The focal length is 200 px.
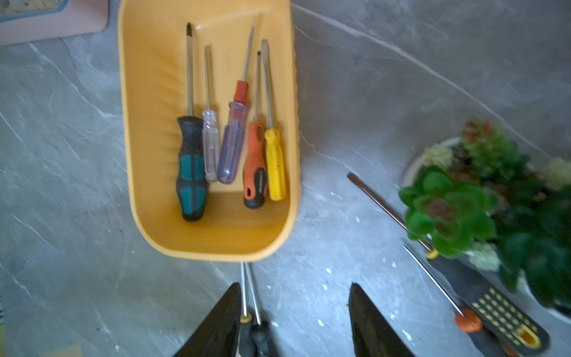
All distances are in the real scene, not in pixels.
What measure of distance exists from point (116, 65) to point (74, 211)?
21.4 cm

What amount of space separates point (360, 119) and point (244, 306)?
237 millimetres

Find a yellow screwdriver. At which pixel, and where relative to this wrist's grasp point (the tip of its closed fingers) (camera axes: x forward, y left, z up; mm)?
(275, 164), offset (117, 13, 65)

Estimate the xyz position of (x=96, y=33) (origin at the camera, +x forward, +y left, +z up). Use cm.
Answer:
(28.1, 26.9, 19.0)

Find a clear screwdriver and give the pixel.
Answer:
(211, 145)

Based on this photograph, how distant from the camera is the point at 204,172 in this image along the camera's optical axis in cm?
23.5

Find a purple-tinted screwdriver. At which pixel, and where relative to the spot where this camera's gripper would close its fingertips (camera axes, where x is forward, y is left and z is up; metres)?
[233,145], offset (0.129, 0.060, 0.086)

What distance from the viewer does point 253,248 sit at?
0.176m

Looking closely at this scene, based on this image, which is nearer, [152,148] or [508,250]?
[508,250]

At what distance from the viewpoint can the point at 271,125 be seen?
221 mm

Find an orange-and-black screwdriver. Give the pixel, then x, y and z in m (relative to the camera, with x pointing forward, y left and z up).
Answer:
[255,166], at (0.212, 0.033, 0.012)

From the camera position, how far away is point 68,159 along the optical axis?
30.4cm

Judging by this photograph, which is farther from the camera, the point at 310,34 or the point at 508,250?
the point at 310,34

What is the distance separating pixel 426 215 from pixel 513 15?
0.613ft

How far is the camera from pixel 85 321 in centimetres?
30.8

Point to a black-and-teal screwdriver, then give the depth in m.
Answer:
(190,172), 0.223 m

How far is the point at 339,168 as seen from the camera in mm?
211

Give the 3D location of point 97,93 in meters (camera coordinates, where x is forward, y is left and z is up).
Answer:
(0.285, 0.272, 0.113)

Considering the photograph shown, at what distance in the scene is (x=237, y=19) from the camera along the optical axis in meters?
0.222

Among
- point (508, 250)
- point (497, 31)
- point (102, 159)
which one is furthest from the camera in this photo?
point (102, 159)

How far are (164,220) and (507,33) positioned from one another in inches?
14.35

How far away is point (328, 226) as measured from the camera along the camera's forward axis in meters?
0.215
